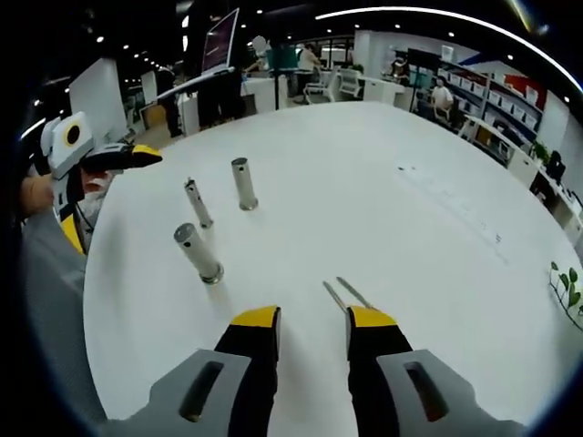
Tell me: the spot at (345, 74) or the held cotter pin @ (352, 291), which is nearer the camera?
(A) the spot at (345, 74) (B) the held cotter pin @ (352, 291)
B
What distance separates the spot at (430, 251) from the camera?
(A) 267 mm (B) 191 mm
B
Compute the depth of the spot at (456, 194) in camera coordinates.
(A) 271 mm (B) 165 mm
A
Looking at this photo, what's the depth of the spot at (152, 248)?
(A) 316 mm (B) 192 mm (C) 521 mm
B
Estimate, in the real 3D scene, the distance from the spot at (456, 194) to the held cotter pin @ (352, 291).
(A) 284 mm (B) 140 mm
A
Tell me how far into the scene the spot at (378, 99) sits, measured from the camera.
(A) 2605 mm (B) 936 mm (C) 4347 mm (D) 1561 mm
A
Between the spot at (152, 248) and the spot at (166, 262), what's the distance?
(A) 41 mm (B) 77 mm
A
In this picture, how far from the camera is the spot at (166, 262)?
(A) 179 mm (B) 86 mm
A
